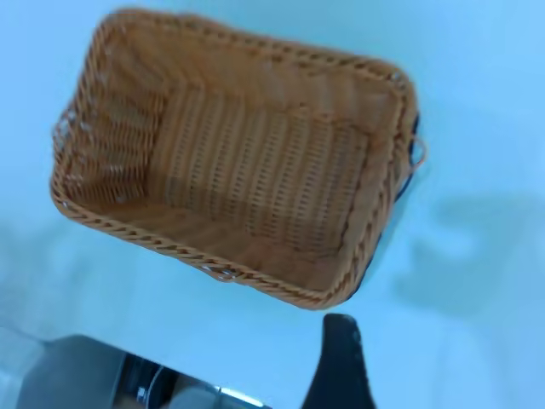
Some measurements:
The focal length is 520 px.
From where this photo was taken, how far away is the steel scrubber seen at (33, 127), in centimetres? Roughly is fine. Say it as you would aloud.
no steel scrubber in view
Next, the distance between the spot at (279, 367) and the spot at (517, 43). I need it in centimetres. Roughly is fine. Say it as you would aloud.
forty-one centimetres
